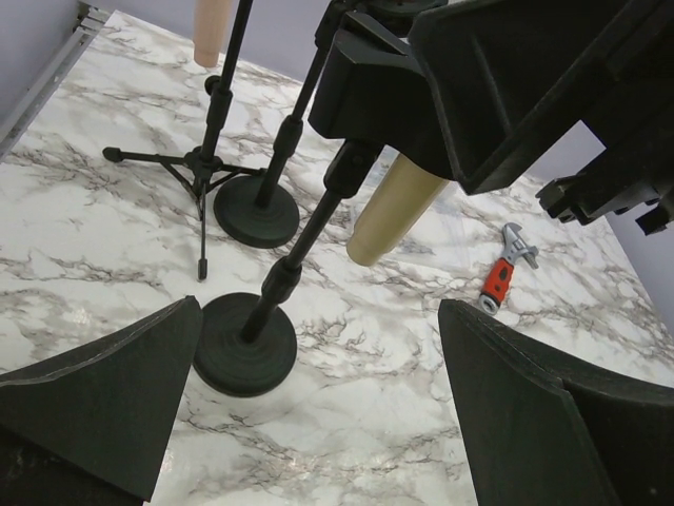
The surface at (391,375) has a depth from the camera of 0.478 m.
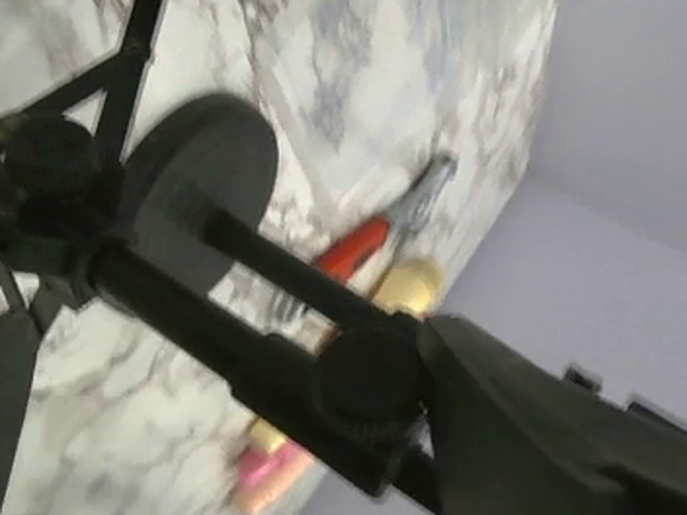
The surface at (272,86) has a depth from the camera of 0.357 m.
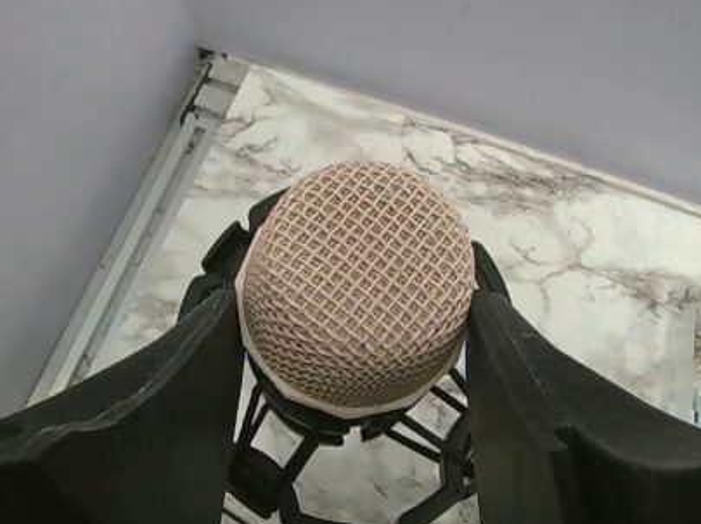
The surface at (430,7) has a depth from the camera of 0.460 m.
